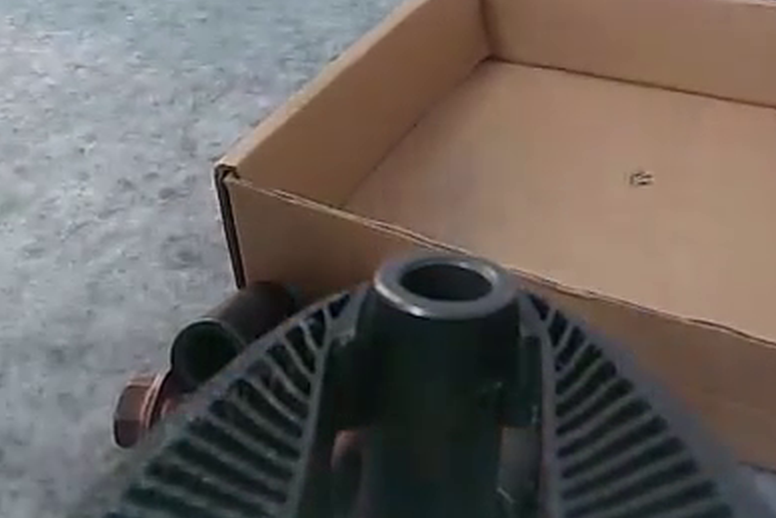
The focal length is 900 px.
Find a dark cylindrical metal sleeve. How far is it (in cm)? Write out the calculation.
Location: (441, 315)
Endpoints: (375, 405), (503, 405)
Apparent size = 503 - 375 = 128 px
Real size ≈ 1.6 cm
Depth = focal length × real size / apparent size = 900 × 1.6 / 128 = 11.2 cm
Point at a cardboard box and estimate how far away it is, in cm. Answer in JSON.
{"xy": [591, 131], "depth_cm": 30.6}
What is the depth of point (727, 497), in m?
0.083
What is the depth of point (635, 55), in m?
0.323
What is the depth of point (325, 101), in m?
0.254
